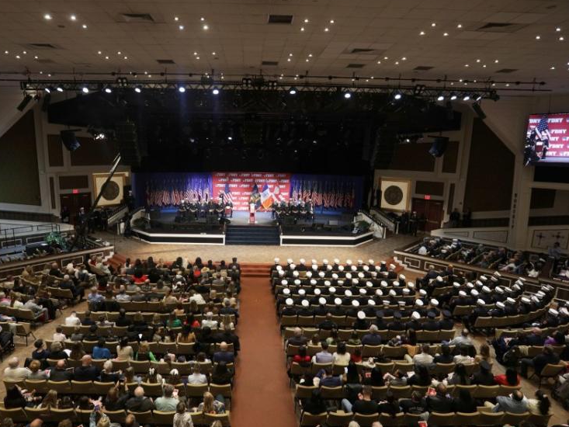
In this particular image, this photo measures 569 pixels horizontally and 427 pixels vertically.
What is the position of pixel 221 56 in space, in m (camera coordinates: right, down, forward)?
(-1.96, -4.83, 11.97)

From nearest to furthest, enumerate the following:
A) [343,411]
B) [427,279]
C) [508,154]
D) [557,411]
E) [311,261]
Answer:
[343,411]
[557,411]
[427,279]
[311,261]
[508,154]

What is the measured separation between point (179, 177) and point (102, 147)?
19.7 feet

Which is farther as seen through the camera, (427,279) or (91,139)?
(91,139)

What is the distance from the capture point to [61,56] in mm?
11931

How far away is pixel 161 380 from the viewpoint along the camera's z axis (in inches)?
284

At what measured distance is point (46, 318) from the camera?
37.3 ft

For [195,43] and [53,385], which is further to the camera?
[195,43]

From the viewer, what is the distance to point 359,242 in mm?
22964

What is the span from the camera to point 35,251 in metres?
16.0

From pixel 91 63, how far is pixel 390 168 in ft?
66.6

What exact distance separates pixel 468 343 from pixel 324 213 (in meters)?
19.8

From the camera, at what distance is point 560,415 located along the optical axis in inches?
330

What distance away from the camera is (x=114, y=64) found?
13.1 m

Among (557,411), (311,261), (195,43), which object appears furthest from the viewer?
(311,261)

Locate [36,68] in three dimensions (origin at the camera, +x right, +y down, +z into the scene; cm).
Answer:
(-925, -541, 1387)

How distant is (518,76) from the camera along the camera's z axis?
14937mm

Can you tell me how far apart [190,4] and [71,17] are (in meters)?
2.95

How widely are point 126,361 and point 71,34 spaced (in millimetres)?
8248

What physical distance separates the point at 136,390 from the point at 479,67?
1372 centimetres

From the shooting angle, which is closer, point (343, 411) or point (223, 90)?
point (343, 411)

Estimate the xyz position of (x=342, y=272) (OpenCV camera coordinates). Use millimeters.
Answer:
(2248, 2318, 15487)

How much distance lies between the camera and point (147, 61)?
1275cm
